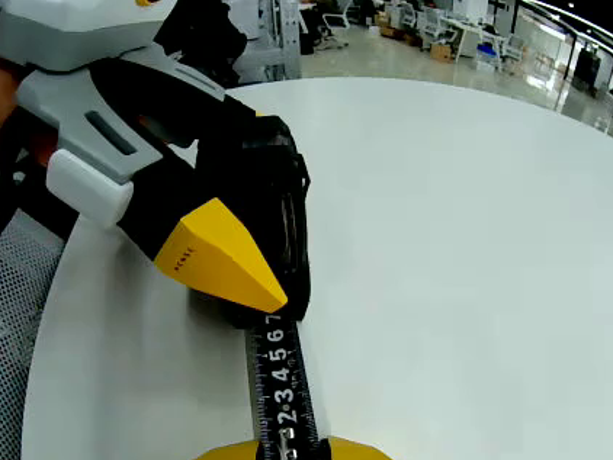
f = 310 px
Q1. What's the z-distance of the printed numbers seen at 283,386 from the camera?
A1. 4.3 inches

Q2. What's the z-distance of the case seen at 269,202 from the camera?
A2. 5.1 inches

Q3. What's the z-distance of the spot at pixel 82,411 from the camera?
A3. 4.6 inches

